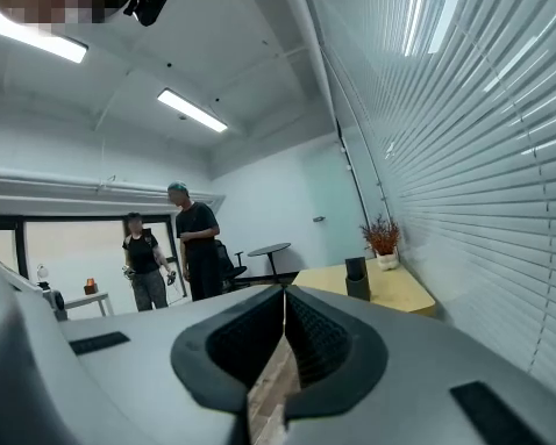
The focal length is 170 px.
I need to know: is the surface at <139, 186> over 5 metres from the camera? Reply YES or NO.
NO.
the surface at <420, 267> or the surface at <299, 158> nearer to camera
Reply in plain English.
For the surface at <420, 267> versus the surface at <299, 158>, closer to the camera is the surface at <420, 267>.
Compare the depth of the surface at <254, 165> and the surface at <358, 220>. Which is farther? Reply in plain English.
For the surface at <254, 165> versus the surface at <358, 220>, the deeper object is the surface at <254, 165>.
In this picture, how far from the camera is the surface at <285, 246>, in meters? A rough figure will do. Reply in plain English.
The camera's distance to the surface at <285, 246> comes out to 3.0 metres.
